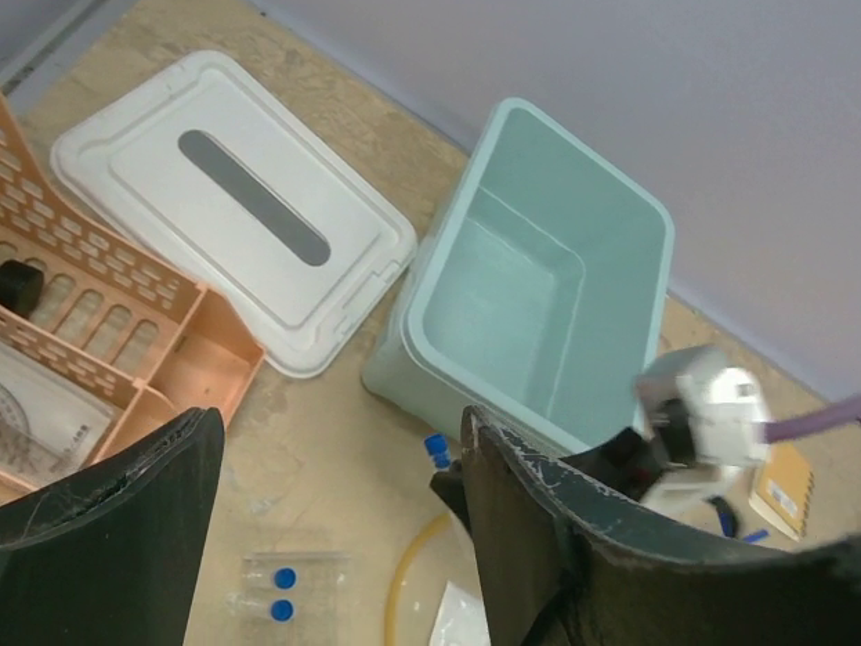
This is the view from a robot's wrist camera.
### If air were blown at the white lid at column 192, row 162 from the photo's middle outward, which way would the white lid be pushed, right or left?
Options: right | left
left

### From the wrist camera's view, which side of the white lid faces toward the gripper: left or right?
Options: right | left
right

